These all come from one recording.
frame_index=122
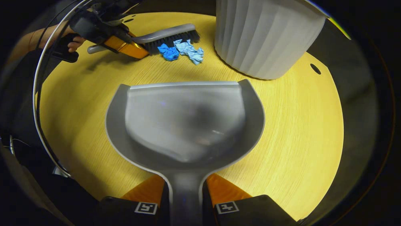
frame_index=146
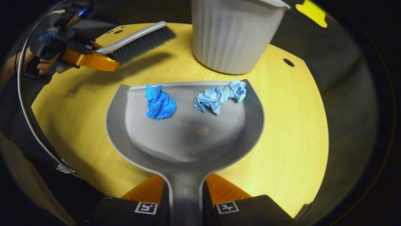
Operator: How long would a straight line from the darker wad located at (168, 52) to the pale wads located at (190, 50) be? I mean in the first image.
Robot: 2.0 inches
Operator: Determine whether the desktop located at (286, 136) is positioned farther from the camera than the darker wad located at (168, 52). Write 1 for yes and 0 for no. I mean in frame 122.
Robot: 0
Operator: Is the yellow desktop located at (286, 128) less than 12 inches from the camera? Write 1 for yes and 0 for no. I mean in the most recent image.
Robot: 1
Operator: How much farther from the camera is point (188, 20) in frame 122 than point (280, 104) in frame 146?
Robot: 5.2 inches
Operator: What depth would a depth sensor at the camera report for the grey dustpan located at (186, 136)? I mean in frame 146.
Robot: 7.0 inches
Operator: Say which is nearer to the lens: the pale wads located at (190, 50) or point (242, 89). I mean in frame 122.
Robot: point (242, 89)
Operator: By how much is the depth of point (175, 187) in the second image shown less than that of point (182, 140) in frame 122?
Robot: 3.1 inches
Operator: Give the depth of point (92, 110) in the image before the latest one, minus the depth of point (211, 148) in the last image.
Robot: 1.4 inches
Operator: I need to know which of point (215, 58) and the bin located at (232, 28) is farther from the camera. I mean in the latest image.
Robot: point (215, 58)
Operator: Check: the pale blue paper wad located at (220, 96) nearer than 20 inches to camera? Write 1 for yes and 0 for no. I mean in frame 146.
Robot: 1
